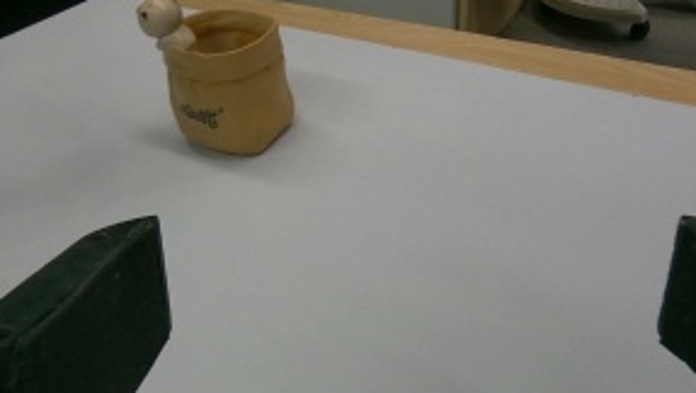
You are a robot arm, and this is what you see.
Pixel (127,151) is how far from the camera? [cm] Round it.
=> 38 cm
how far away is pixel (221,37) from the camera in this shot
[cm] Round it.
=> 37 cm
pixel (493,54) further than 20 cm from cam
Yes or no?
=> yes
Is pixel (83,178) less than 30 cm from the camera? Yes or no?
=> no
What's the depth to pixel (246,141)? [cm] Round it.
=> 35 cm
